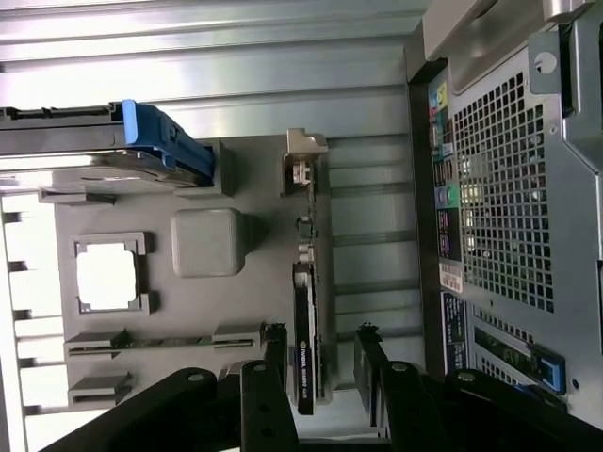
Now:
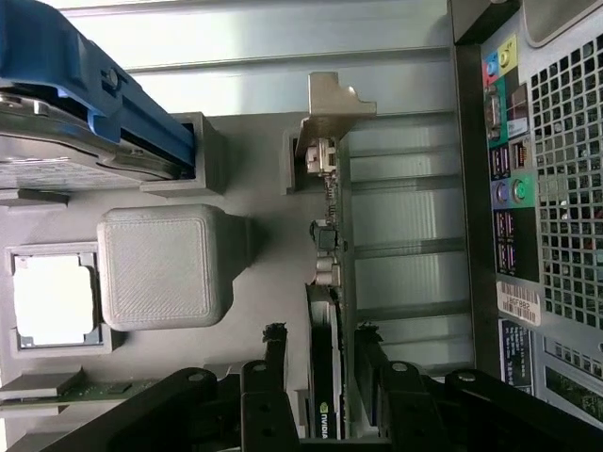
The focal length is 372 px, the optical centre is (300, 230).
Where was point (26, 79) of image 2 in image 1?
[142, 145]
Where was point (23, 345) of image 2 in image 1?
[83, 310]
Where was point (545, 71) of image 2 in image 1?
[461, 112]
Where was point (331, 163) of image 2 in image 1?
[307, 178]
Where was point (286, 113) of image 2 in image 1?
[279, 135]
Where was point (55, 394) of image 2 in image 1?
[108, 344]
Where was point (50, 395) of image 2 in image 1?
[105, 345]
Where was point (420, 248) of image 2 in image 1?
[384, 238]
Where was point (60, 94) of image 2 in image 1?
[154, 148]
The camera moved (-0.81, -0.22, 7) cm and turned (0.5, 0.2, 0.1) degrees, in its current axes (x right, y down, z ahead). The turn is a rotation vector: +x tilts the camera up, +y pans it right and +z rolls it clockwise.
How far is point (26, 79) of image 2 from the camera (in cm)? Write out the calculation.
In image 1: (142, 145)
Lens distortion: small
With the camera's turn undone = (142, 145) rotated by (-0.5, -0.2, -0.1) degrees = (141, 149)
Parallax in x = 141 − 26 = 115 px
Pixels from centre = 141 − 300 = -159 px
Depth = (focal length × move right − pixels from centre × move ahead) ÷ parallax = (372 × (-0.81) − (-159) × 7) ÷ 115 = (-301.32 − (-1113)) ÷ 115 = 811.68 ÷ 115 = 7.1 cm
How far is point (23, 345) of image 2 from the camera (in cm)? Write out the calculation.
In image 1: (83, 310)
Lens distortion: small
With the camera's turn undone = (83, 310) rotated by (-0.5, -0.2, -0.1) degrees = (81, 314)
Parallax in x = 81 − 23 = 58 px
Pixels from centre = 81 − 300 = -219 px
Depth = (focal length × move right − pixels from centre × move ahead) ÷ parallax = (372 × (-0.81) − (-219) × 7) ÷ 58 = (-301.32 − (-1533)) ÷ 58 = 1231.68 ÷ 58 = 21.2 cm
